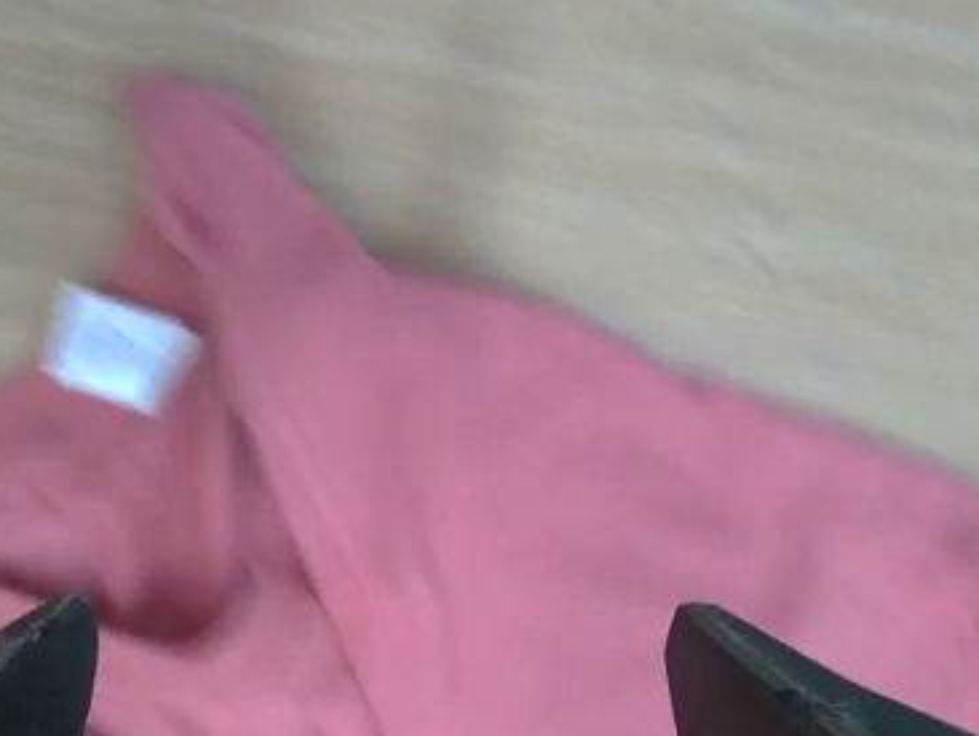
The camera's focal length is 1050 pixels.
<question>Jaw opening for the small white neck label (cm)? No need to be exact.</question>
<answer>4 cm</answer>
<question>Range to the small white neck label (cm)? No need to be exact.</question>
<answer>29 cm</answer>
